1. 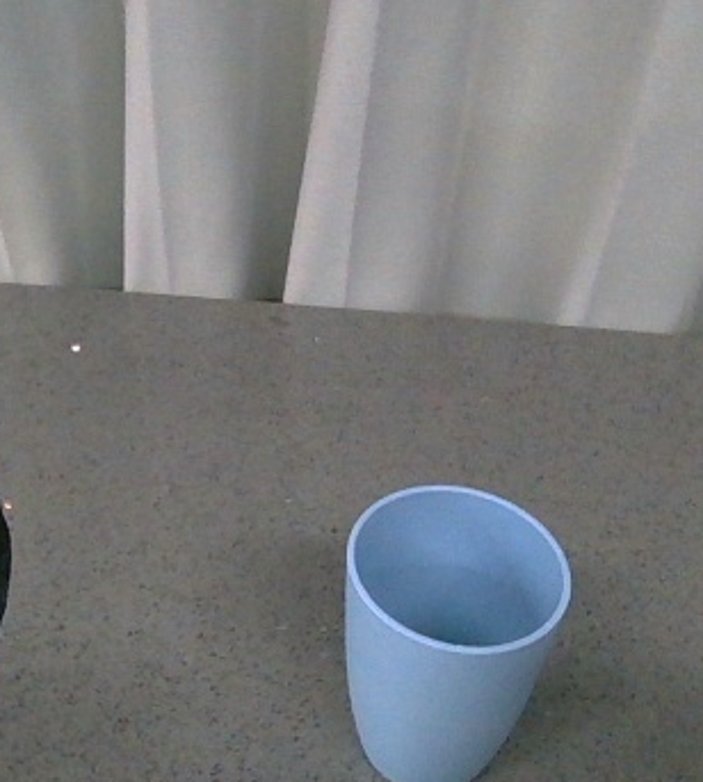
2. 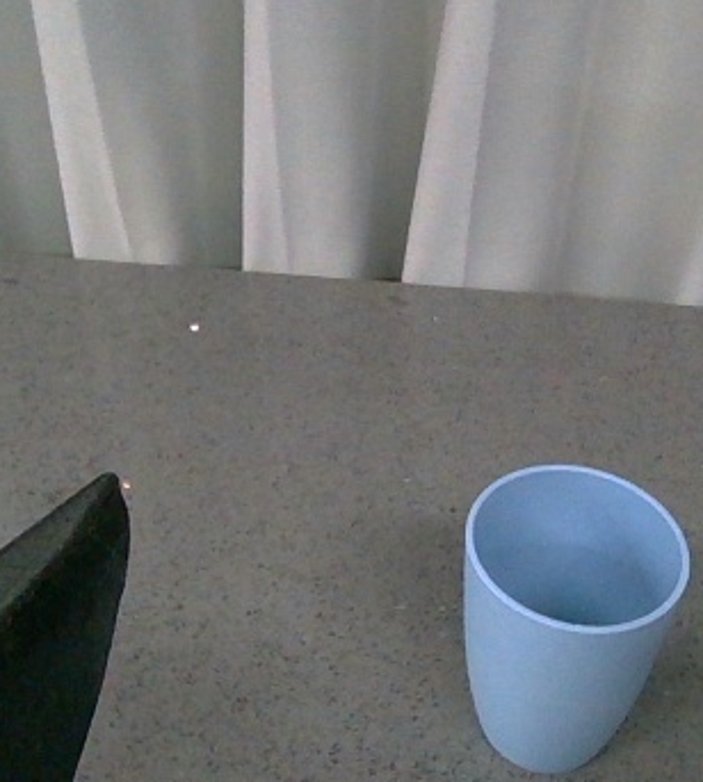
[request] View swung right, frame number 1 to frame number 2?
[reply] no
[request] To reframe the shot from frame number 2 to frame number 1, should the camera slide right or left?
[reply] right
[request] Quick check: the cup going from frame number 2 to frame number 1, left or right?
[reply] left
